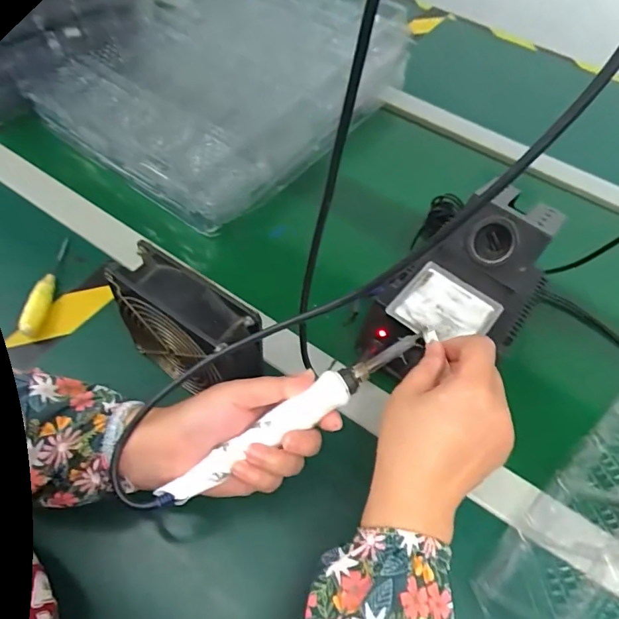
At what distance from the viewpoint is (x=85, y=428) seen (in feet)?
1.071

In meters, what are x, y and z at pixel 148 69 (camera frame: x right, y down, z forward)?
(-0.219, -0.326, 0.657)

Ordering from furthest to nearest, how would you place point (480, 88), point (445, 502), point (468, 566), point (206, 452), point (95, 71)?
point (480, 88), point (95, 71), point (468, 566), point (206, 452), point (445, 502)

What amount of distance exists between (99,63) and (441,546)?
69.5 cm

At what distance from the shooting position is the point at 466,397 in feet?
0.926

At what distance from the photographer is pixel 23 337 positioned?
45.7 cm

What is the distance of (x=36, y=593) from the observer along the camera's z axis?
279mm

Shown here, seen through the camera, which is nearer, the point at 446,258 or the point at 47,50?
the point at 446,258

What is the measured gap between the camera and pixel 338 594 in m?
0.269

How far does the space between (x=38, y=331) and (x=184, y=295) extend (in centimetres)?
20.4

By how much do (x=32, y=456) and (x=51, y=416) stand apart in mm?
27

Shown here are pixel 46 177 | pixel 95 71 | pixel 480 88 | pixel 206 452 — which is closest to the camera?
pixel 206 452

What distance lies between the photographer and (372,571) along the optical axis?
0.265 m

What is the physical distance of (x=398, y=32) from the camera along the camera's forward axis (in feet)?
2.571

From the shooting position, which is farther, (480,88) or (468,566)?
(480,88)

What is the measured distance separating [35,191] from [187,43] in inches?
11.75

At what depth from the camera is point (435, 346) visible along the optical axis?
342 mm

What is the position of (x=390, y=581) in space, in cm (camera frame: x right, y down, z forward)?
(4.3, 14.4, 25.5)

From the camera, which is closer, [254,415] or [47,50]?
[254,415]

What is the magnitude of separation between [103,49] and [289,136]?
0.997 feet

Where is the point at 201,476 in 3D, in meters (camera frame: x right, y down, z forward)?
(-0.069, 0.108, 0.311)

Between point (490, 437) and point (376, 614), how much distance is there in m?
0.115

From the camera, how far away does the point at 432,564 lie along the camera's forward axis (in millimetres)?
269
